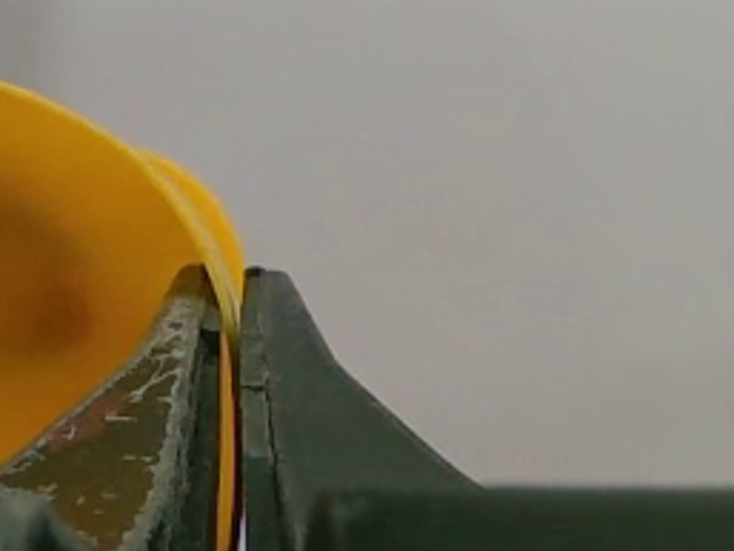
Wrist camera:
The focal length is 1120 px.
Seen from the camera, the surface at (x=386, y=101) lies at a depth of 68.5 cm.
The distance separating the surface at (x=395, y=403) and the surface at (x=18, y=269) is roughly 53.5 cm.
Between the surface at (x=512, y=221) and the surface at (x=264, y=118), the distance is 16.9 cm.
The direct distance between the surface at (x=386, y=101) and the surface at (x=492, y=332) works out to 15.2 cm.
